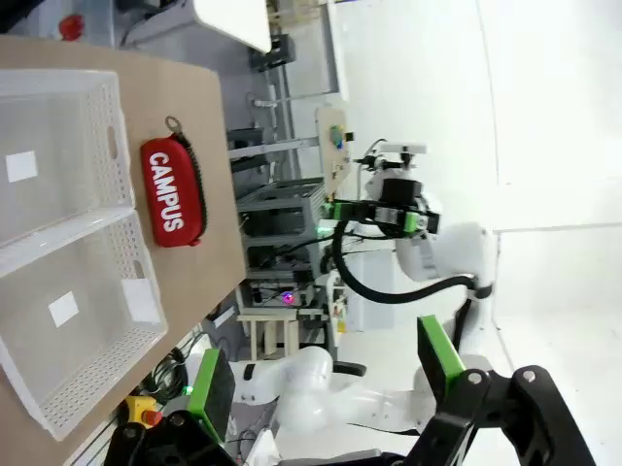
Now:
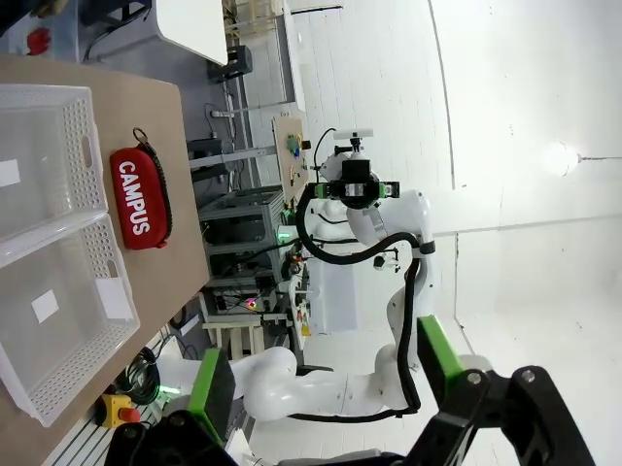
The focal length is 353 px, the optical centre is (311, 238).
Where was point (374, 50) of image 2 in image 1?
[419, 43]
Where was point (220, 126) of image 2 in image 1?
[261, 116]
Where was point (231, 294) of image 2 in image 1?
[268, 287]
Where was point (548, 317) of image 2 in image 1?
[585, 324]
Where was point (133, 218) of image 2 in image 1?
[165, 214]
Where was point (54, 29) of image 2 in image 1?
[89, 15]
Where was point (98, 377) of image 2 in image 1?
[120, 384]
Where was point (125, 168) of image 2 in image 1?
[157, 160]
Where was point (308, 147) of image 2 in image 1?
[351, 138]
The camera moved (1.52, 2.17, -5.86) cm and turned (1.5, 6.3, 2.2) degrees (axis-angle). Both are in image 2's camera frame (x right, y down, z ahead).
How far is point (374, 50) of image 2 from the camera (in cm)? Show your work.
Match in image 1: (419, 43)
Lens distortion: too large to triangulate
Depth by eye ~ 372.5 cm
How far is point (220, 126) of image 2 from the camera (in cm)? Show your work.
Match in image 1: (261, 116)
Lens distortion: too large to triangulate
Depth by eye ~ 356.0 cm
